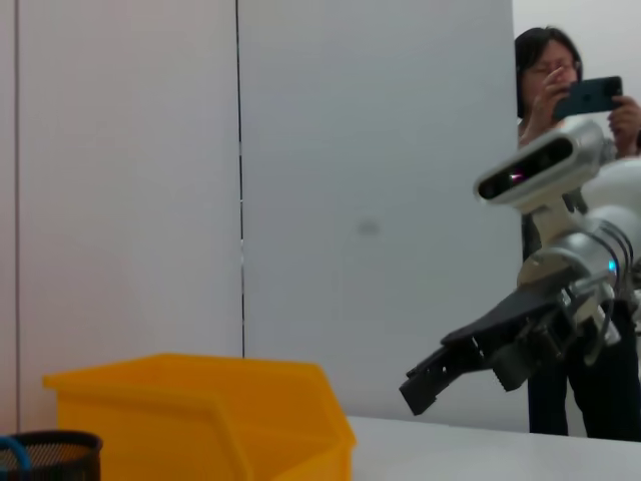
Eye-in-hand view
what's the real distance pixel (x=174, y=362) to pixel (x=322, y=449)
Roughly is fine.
The distance is about 7 inches.

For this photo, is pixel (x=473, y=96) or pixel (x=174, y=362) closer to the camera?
Pixel (x=174, y=362), it seems.

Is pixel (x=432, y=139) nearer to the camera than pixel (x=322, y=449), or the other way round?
Pretty sure it's pixel (x=322, y=449).

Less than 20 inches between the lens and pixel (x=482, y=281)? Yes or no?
no

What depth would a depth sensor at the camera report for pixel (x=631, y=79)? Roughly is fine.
Roughly 79 inches.

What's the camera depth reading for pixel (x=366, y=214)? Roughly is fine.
It's 34 inches away.

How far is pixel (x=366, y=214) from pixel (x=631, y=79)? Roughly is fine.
It's about 62 inches.

